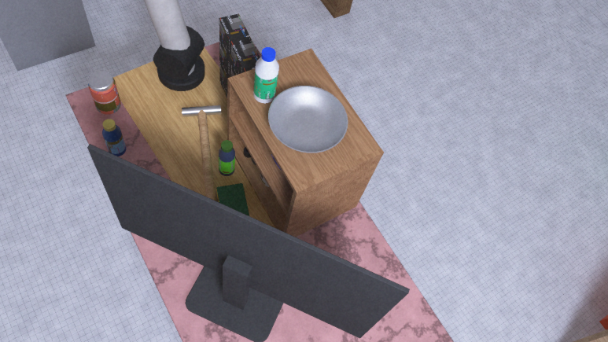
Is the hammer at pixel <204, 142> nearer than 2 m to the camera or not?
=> yes
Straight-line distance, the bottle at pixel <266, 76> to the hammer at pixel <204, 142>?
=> 0.41 m
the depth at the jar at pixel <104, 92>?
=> 1.47 m
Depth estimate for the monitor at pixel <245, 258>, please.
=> 1.10 m
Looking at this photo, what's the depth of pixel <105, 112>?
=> 1.54 m
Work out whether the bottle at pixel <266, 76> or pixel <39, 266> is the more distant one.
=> pixel <39, 266>
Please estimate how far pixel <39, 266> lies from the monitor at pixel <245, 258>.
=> 1.40 m
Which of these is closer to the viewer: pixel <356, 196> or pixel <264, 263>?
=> pixel <264, 263>
